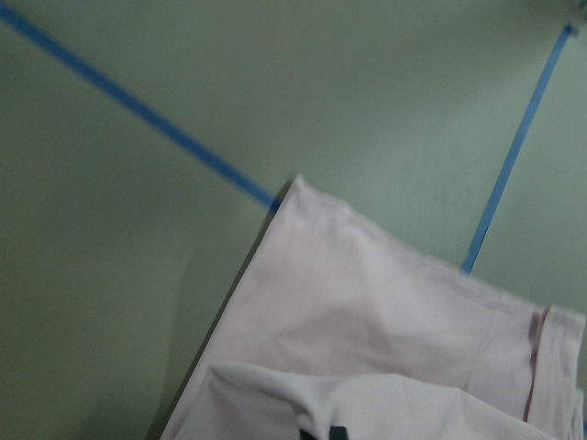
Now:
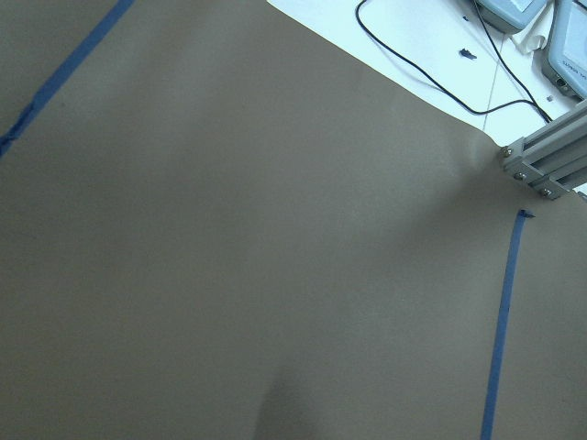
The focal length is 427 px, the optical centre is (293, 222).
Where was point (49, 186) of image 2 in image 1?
out of view
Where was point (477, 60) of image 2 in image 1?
out of view
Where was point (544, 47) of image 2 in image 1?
out of view
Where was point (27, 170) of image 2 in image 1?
out of view
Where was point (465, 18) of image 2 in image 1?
out of view
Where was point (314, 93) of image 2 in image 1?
out of view
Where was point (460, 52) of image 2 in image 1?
out of view
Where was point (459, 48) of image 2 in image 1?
out of view
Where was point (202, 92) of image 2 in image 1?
out of view
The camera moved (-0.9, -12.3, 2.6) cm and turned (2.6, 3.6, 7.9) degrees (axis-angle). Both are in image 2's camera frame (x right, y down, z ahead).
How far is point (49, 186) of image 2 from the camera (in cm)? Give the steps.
Same point in image 1: out of view, so can't triangulate
Depth: about 27.8 cm
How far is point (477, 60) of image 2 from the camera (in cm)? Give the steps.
Same point in image 1: out of view, so can't triangulate
Depth: about 64.2 cm
